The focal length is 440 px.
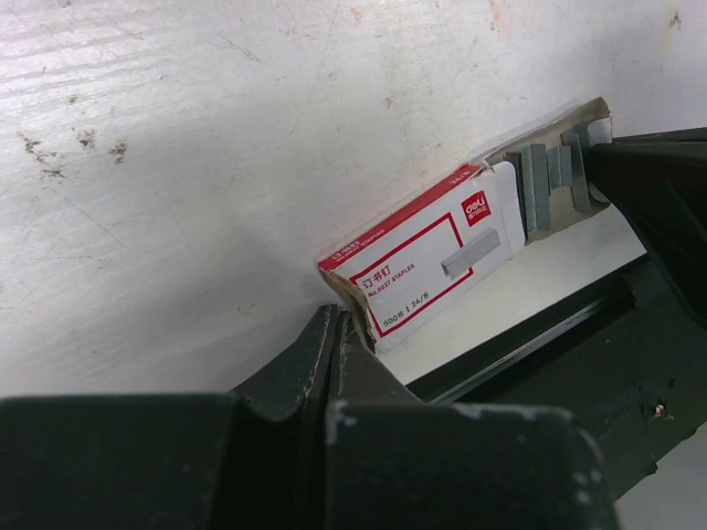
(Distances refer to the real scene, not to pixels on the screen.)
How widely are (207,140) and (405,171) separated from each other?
0.216 ft

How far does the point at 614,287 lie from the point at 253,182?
196mm

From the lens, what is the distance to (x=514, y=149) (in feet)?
0.54

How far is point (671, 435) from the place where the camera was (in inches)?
11.22

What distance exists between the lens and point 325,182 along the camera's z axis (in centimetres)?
13.8

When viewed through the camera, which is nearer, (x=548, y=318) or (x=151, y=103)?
(x=151, y=103)

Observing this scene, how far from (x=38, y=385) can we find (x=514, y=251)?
16.2 cm

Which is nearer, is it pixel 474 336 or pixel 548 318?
pixel 474 336

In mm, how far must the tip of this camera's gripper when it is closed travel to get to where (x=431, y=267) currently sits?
38

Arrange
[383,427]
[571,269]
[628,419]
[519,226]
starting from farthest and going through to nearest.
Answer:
[628,419] > [571,269] > [519,226] > [383,427]

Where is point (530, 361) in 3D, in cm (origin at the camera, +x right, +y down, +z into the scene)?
(9.0, 4.6, 21.6)

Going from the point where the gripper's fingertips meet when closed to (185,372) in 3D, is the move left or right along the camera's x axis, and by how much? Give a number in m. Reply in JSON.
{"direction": "left", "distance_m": 0.047}

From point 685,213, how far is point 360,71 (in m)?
0.12

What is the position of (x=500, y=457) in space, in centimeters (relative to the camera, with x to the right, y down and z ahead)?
(1.1, 1.3, 3.1)

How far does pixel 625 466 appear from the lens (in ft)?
0.88

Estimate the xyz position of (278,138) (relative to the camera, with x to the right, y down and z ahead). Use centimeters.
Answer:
(-2.1, -3.9, 12.9)

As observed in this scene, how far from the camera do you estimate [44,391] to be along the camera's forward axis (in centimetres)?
11.9

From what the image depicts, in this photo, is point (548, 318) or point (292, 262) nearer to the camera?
point (292, 262)

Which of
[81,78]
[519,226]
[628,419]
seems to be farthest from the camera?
[628,419]

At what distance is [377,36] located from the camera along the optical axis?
133 mm

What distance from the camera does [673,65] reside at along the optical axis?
19.4 centimetres

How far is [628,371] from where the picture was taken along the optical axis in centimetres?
24.4

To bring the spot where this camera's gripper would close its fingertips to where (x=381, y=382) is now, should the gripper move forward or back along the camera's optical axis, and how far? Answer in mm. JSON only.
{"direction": "back", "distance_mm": 66}

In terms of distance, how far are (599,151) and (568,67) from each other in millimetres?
35

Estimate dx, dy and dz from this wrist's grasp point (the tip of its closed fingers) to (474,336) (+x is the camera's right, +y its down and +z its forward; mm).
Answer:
(58, 11, 36)

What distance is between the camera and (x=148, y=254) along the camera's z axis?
122 mm

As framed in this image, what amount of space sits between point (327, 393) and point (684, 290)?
0.486 ft
